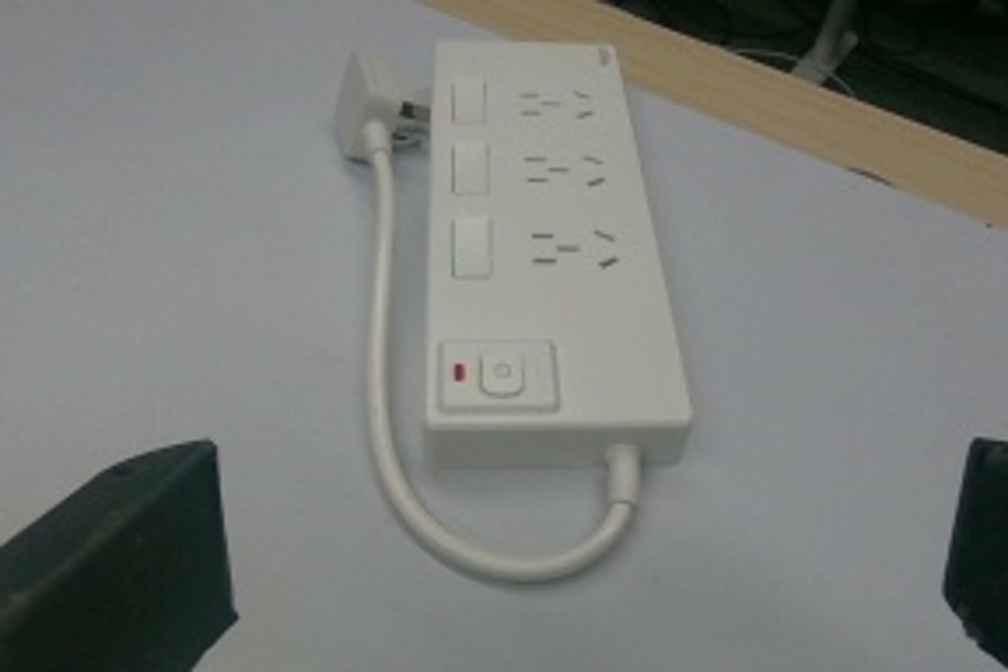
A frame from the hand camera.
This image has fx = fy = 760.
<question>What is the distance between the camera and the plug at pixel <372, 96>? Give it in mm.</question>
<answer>308 millimeters</answer>
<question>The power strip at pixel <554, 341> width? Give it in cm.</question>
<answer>8.3 centimeters</answer>
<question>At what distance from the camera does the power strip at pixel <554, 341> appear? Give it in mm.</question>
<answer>253 millimeters</answer>
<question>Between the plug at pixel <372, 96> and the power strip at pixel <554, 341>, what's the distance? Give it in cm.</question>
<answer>13.8 centimeters</answer>
